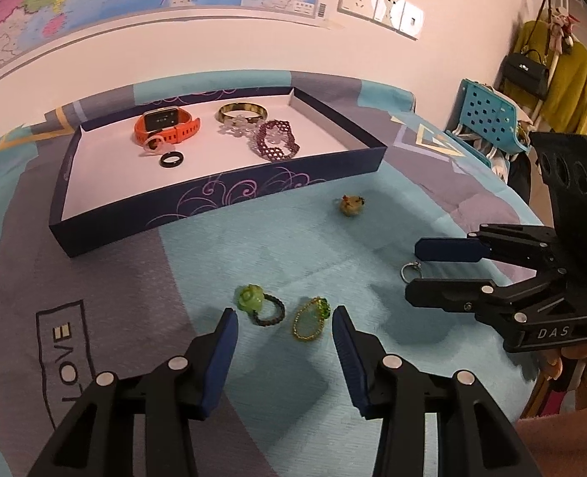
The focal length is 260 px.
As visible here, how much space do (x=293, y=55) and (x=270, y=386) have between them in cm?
46.6

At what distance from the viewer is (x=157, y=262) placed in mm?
143

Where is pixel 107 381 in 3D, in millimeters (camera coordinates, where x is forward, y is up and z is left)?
(56, -45, 59)

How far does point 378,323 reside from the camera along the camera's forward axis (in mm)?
142

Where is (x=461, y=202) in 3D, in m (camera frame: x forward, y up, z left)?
(0.251, 0.043, -0.197)

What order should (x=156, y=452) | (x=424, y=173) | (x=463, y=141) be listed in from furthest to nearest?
(x=463, y=141) → (x=424, y=173) → (x=156, y=452)

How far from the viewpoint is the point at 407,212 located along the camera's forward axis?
0.731 feet

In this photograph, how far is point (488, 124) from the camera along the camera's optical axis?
60.4cm

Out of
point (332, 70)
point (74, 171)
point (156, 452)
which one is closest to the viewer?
point (156, 452)

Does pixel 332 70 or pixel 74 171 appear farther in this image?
pixel 332 70

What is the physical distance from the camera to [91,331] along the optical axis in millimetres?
103

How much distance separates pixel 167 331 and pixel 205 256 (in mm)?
53

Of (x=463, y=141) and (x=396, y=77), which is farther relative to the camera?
(x=463, y=141)

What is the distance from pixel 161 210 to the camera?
153 mm

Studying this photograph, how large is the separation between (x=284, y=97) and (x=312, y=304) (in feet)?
1.024

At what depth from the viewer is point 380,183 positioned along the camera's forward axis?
9.76 inches

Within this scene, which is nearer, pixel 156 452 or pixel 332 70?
pixel 156 452

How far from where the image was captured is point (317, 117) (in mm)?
313

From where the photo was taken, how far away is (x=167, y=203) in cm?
15.2

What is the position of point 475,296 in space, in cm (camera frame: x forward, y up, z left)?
(10.8, -2.9, -9.7)

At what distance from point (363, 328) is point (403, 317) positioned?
0.104ft

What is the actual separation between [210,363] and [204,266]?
82 millimetres

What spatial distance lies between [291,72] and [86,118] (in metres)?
0.334
